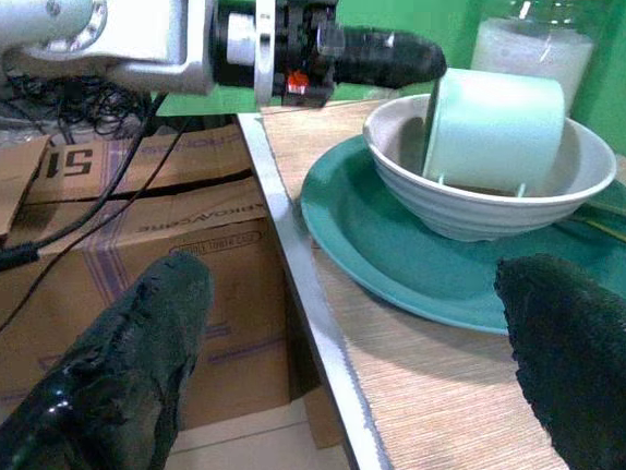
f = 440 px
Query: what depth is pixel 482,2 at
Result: 45.1 cm
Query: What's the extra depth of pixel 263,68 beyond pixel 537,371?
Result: 15.2 cm
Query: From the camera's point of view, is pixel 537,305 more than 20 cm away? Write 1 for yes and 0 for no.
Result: 0
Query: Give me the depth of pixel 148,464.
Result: 7.0 cm
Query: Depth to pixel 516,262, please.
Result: 9.3 cm
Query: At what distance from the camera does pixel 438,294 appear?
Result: 25.7 cm
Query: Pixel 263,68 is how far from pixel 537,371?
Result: 20.3 cm
